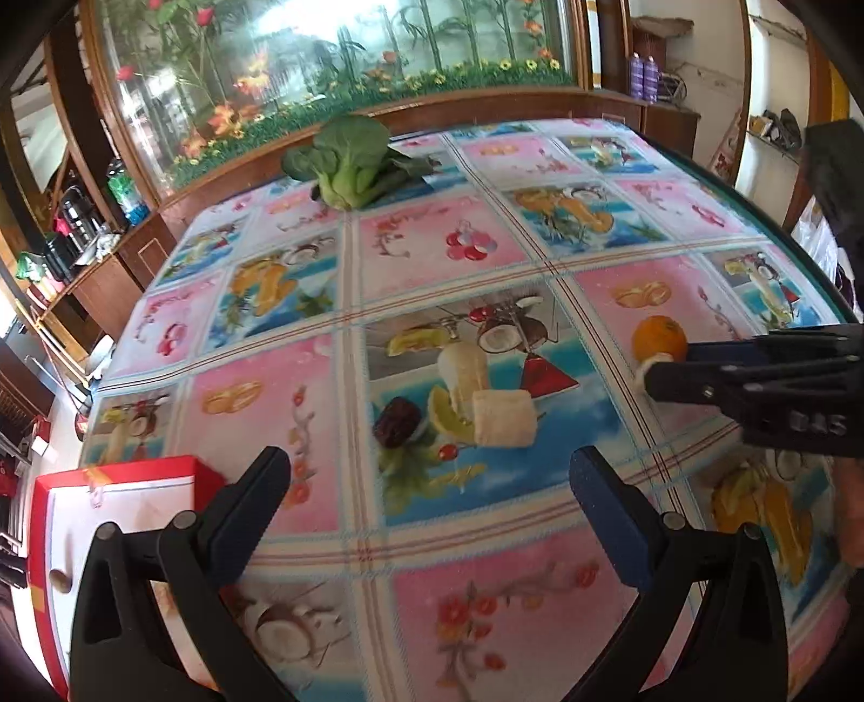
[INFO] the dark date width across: 0.018 m.
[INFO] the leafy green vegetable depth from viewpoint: 0.285 m.
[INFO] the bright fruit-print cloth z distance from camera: 0.240 m.
